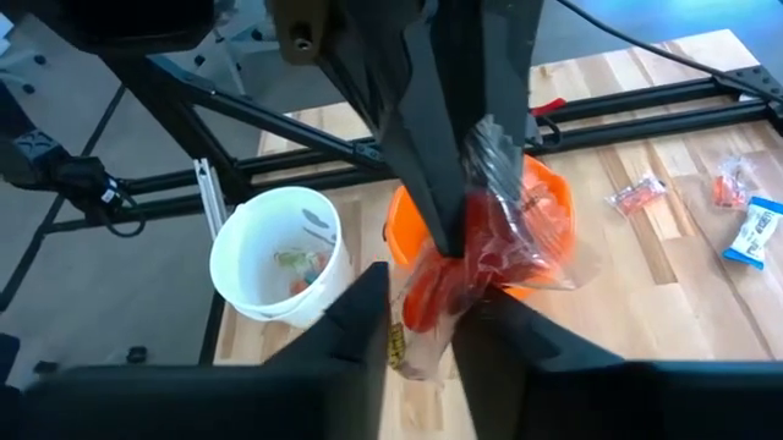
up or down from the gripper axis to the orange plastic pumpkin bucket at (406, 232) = down
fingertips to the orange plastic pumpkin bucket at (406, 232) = 29.3 centimeters
